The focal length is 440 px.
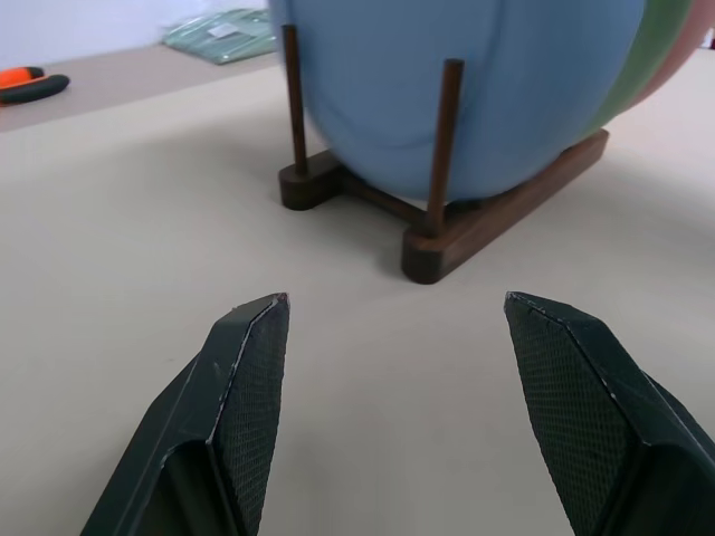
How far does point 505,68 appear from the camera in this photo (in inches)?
6.35

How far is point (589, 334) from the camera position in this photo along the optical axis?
74mm

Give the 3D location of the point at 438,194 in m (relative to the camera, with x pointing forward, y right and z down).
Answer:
(0.204, 0.037, -0.035)

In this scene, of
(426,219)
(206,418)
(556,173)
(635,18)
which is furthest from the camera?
(556,173)

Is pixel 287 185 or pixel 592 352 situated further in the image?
pixel 287 185

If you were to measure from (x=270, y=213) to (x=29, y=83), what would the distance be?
33.1cm

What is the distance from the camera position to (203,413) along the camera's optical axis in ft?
0.201

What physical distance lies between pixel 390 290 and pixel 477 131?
0.087m

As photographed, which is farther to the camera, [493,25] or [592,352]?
[493,25]

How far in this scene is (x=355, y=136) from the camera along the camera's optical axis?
230 millimetres

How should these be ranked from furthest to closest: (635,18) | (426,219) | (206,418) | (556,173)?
1. (556,173)
2. (426,219)
3. (635,18)
4. (206,418)

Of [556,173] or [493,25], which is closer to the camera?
[493,25]

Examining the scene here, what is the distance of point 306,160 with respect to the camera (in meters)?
0.266

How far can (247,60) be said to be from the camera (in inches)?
21.35

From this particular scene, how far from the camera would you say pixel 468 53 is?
0.165 metres

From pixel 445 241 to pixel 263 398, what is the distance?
6.24 inches

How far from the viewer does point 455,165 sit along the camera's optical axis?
7.90 inches

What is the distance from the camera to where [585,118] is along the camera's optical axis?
184 millimetres

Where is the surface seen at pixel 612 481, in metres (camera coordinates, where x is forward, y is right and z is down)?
(0.063, 0.037, 0.031)

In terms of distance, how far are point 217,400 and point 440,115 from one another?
0.151 meters

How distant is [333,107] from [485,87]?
0.287 feet

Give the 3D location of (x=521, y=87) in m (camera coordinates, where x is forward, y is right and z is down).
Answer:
(0.164, 0.061, -0.068)
